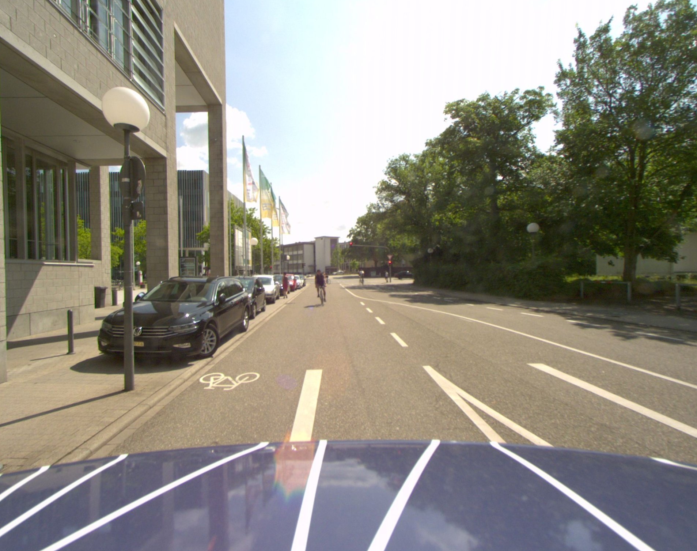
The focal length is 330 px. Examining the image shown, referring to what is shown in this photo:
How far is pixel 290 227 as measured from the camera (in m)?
36.1

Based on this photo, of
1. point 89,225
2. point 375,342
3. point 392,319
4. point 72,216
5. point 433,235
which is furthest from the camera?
point 433,235

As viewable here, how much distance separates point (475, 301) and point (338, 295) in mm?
8851

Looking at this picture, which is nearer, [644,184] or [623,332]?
[623,332]

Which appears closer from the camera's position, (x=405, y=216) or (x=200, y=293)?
(x=200, y=293)

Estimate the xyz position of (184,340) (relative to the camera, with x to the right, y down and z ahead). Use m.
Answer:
(-2.75, 1.08, 5.33)

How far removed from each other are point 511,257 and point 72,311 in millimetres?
21953

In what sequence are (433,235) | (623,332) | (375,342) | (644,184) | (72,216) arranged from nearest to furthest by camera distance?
(375,342) → (72,216) → (623,332) → (644,184) → (433,235)

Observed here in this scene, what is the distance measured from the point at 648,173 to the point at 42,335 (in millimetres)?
26470

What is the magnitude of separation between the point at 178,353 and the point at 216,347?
92cm

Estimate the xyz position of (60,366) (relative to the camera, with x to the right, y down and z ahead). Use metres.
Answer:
(-5.17, 1.63, 5.58)

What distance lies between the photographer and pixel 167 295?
741cm

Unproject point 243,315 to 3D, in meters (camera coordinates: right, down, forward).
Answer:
(-2.77, 1.06, 8.52)

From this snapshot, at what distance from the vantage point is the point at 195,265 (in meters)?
19.7

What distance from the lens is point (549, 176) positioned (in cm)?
1715

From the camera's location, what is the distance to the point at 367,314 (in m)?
13.0

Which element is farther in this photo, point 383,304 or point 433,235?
point 433,235

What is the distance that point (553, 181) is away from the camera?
55.0 feet

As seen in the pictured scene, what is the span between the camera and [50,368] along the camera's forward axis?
5466 millimetres

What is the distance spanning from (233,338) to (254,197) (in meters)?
13.0

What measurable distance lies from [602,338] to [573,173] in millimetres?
9966

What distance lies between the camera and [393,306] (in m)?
15.7

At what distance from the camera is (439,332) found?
9.20 m
